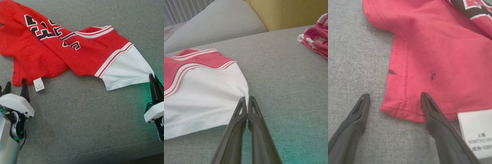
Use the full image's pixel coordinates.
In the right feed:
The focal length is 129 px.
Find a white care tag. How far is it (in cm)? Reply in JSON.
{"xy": [480, 132], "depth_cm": 9.0}
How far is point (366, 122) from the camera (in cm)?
8.5
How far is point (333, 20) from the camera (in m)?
0.131
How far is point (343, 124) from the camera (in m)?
0.073
